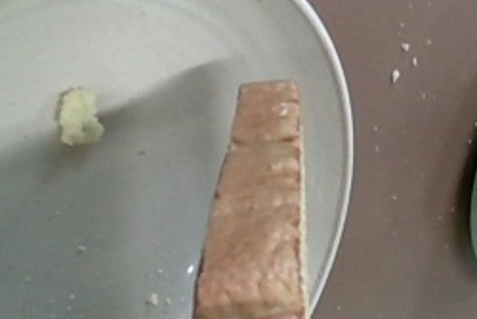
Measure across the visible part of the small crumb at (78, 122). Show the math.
True size ~ 1.6 cm
Edges: (70, 88), (83, 144)
Size in pixels = sqrt((83 - 70)**2 + (144 - 88)**2) = 57 px
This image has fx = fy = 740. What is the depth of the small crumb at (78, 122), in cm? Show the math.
Depth = focal length * true size / size in pixels = 740 * 1.6 / 57 = 20.8 cm
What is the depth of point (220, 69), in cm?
23.9
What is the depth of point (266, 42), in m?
0.241
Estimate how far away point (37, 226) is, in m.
0.207
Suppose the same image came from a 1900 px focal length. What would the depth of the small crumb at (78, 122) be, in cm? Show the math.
Depth = focal length * true size / size in pixels = 1900 * 1.6 / 57 = 53.3 cm
